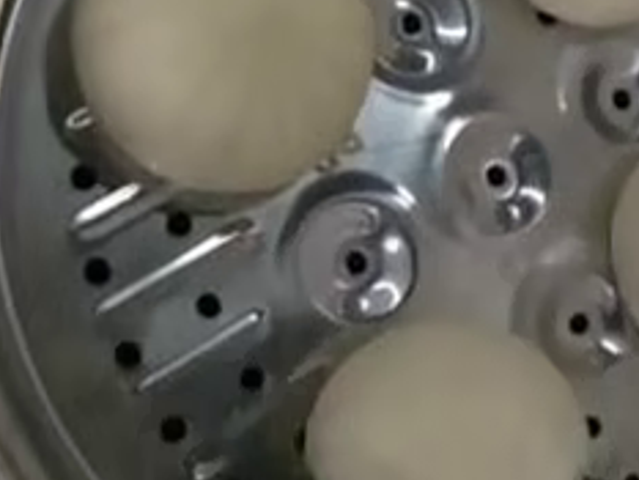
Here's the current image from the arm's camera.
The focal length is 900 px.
Prompt: What's the 3D distance pixel (253, 297) to pixel (420, 149)?
Response: The 3D distance between pixel (253, 297) and pixel (420, 149) comes to 65mm.

Prompt: Of the two, pixel (420, 149) and pixel (207, 182), which is closest to the camera?
Response: When pixel (420, 149) and pixel (207, 182) are compared by distance to the camera, the closer is pixel (207, 182).

Prompt: Of the two, pixel (100, 198) and pixel (187, 58), which one is farther back?
Response: When pixel (100, 198) and pixel (187, 58) are compared by camera distance, the farther is pixel (100, 198).

Prompt: Estimate the distance from the camera to pixel (371, 135).
Response: The range from the camera to pixel (371, 135) is 262mm.

